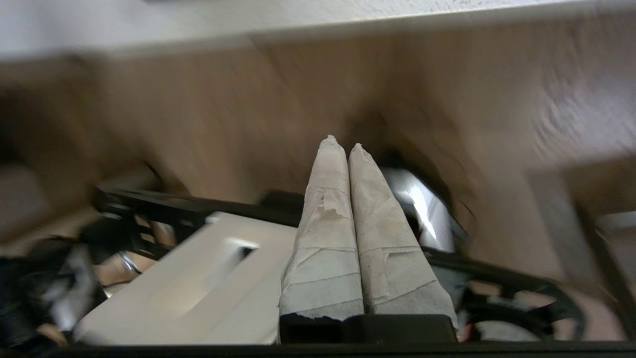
Query: I'd like to know the distance between point (466, 113) and point (250, 220). Use inches. Tell me briefly.
Result: Approximately 24.0 in.
Query: For this image, is the camera closer to point (230, 245) or not, when compared with point (466, 113)? Answer yes or no.
Result: Yes
Query: Point (534, 33) nearer to the lens than point (248, 241)? Answer yes or no.
Result: No
Query: Report the depth value at point (250, 220). Use inches. Answer in a sentence.
Result: It's about 20.5 in away.
Query: Let me know the depth of point (136, 26). Use inches. Tell me briefly.
Result: 16.9 in.
